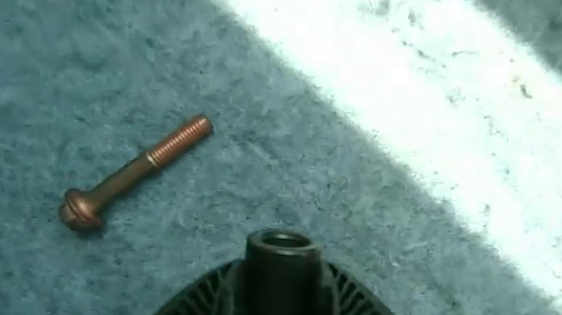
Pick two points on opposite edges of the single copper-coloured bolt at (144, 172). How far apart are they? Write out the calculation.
Actual size ≈ 7.0 cm
Edges: (62, 221), (207, 136)
Apparent size = sqrt((207 - 62)^2 + (221 - 136)^2) = 168 px
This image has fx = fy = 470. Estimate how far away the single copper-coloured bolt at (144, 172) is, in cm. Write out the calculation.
Distance from the camera = focal length * actual size / apparent size = 470 * 7.0 / 168 = 19.6 cm
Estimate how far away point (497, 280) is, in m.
0.222
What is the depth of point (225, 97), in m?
0.205
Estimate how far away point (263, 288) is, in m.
0.121
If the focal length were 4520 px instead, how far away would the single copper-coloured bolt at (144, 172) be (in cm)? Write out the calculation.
Distance from the camera = focal length * actual size / apparent size = 4520 * 7.0 / 168 = 188.3 cm
